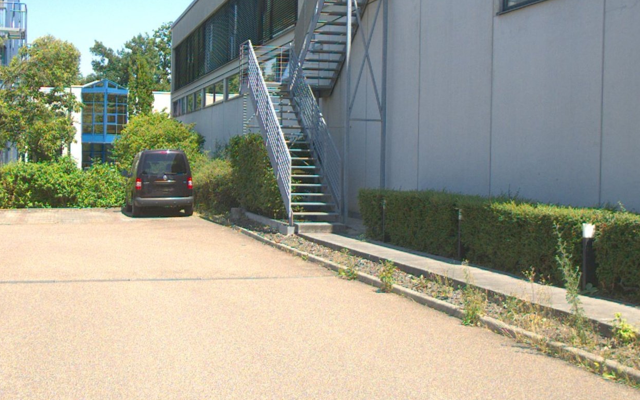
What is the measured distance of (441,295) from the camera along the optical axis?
9868mm

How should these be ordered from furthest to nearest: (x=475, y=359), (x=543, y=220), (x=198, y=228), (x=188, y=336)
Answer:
(x=198, y=228), (x=543, y=220), (x=188, y=336), (x=475, y=359)

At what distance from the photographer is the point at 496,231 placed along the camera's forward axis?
37.5 ft

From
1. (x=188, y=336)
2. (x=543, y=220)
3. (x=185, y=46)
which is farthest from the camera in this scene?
(x=185, y=46)

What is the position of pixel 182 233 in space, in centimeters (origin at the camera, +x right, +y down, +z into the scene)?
(-312, 72, 1884)

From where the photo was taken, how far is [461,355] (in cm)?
719

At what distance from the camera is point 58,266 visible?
12840mm

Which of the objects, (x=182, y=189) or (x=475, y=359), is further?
(x=182, y=189)

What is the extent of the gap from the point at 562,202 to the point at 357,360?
19.7ft

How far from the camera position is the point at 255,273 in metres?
12.4

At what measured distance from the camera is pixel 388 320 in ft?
28.6

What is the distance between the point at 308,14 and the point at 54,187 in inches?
440

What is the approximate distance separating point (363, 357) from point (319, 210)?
1239 cm

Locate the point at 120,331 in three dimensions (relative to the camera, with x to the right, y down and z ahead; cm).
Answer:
(-192, 120, 797)

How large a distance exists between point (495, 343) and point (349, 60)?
13660 mm

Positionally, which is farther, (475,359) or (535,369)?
(475,359)

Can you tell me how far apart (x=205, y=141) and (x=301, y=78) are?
51.3 feet

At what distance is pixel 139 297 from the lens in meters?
9.84

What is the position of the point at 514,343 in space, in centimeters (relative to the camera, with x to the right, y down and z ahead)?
(173, 123, 765)

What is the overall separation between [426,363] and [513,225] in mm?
4535

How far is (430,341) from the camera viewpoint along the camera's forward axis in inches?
302

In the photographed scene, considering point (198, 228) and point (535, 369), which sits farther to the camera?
point (198, 228)

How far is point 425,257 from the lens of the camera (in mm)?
12509
